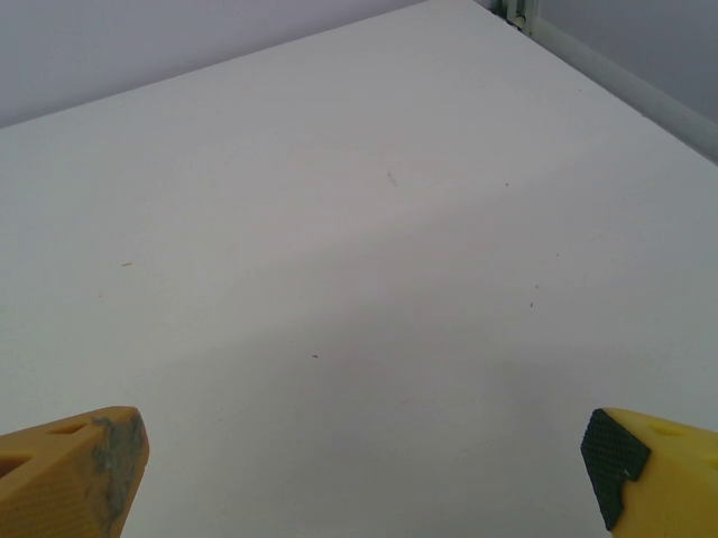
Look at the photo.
1. I need to know which is nearer the camera, point x=545, y=270 or point x=420, y=163.
(A) point x=545, y=270
(B) point x=420, y=163
A
2. Distance of point x=413, y=444 from the lens?
(A) 0.29 metres
(B) 0.16 metres
(C) 0.09 metres
(D) 0.05 metres
B
3. how far apart point x=263, y=373 and point x=545, y=270
(A) 0.06 metres
(B) 0.13 metres
(C) 0.28 metres
(D) 0.60 metres
B
4. Depth of point x=263, y=399 from the viewer?
(A) 0.46 metres
(B) 0.29 metres
(C) 0.18 metres
(D) 0.73 metres
C
5. Measure the straight-line distance from point x=413, y=444 to point x=689, y=261.
(A) 0.15 metres
(B) 0.28 metres
(C) 1.02 metres
(D) 0.53 metres
A
